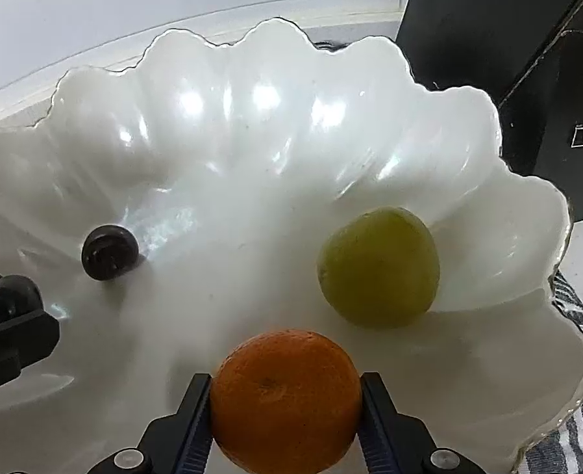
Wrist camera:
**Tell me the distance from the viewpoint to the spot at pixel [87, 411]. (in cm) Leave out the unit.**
14.9

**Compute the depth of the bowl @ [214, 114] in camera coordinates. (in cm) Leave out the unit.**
22.2

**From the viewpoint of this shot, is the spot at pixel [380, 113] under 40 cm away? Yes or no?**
yes

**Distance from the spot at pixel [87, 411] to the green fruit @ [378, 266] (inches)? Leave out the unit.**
5.4

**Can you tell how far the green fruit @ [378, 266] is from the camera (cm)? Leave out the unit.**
13.7

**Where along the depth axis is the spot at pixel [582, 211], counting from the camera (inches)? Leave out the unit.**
7.6

